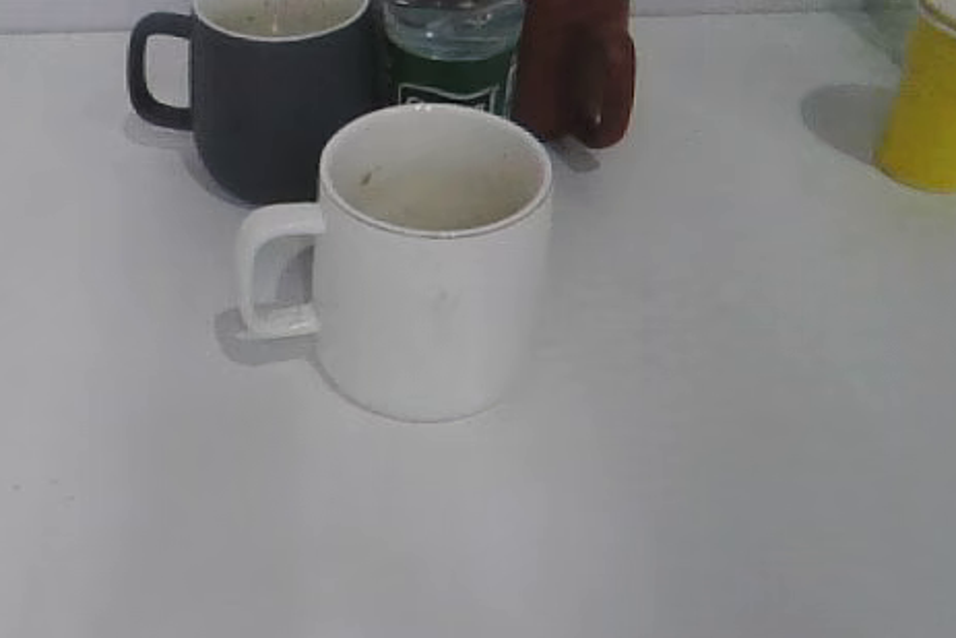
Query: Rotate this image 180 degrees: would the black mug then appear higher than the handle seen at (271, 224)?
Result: No
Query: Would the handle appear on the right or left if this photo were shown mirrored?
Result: Right
